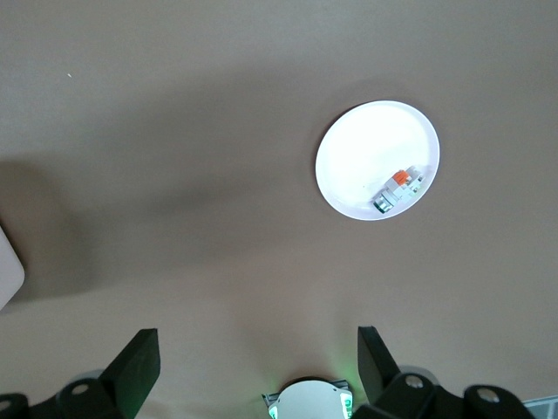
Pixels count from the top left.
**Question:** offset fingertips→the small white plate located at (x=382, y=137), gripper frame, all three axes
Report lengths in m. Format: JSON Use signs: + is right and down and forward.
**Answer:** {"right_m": 0.164, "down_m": -0.128, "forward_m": 0.349}

